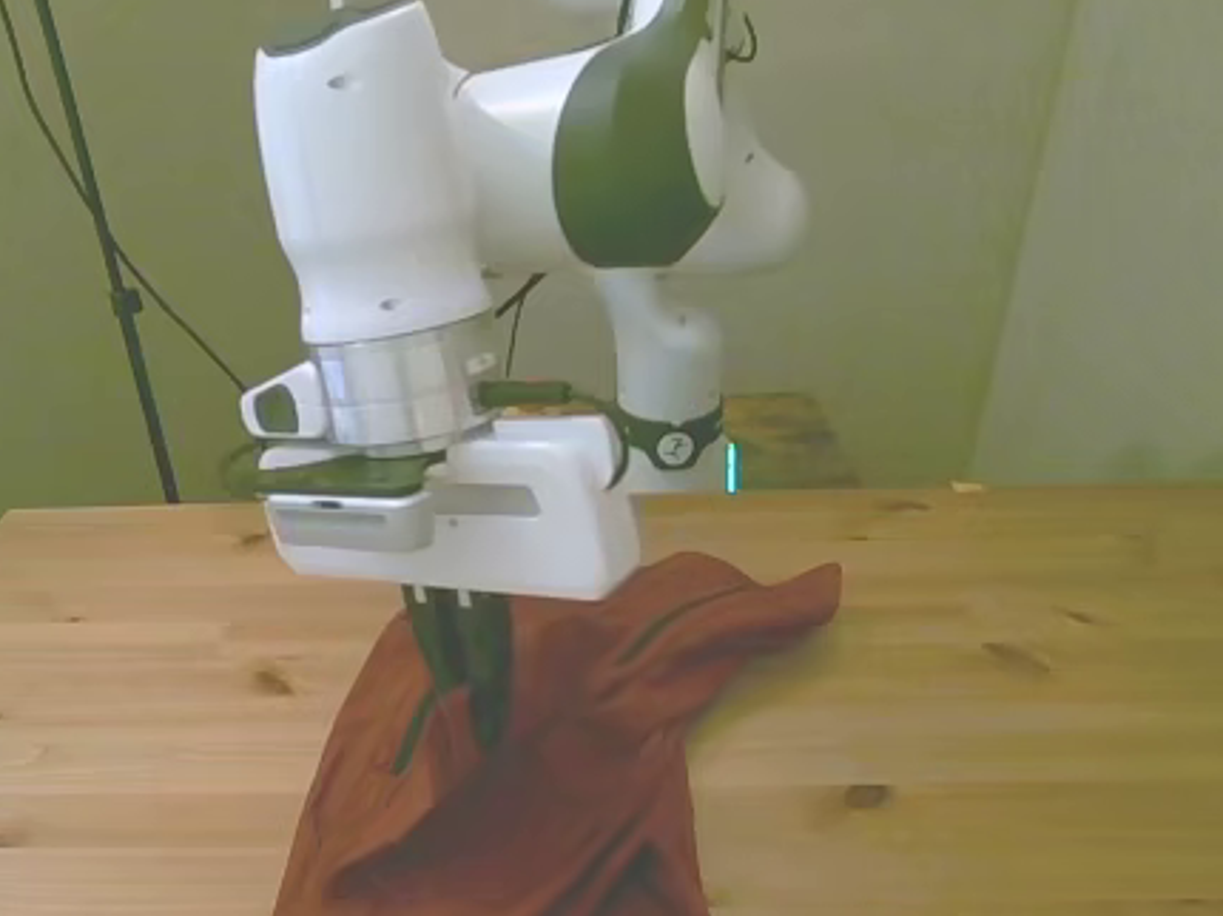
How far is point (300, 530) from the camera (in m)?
0.576
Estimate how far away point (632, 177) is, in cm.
47.2
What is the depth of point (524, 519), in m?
0.491
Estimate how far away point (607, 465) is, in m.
0.473
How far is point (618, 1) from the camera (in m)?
0.628
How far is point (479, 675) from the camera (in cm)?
55.6
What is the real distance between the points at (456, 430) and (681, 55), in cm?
18.5
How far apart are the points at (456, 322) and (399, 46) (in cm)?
11.0
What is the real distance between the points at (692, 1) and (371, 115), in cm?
17.8
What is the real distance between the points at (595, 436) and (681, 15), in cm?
19.9
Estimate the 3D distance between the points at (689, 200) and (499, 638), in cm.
22.1
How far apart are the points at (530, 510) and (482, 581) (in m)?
0.048
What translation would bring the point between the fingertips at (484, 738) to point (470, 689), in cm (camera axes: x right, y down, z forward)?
-0.7, -2.8, -2.5
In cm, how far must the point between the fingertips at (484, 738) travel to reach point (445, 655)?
5.5
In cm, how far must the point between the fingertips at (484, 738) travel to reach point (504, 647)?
5.5
